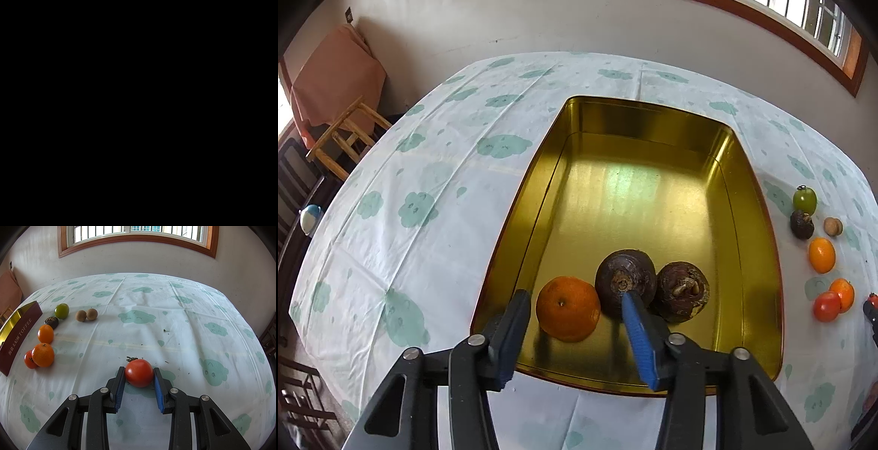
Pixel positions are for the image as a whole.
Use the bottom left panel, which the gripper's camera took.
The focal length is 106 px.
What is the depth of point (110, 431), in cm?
7.8
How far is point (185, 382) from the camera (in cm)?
11.6
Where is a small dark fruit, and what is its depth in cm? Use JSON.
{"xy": [51, 322], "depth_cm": 16.2}
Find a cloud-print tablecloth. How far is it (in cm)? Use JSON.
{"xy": [138, 298], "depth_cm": 24.7}
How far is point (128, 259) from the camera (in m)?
0.666
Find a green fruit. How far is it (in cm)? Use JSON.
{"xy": [61, 310], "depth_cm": 17.6}
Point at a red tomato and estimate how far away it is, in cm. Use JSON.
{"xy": [139, 372], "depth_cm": 9.9}
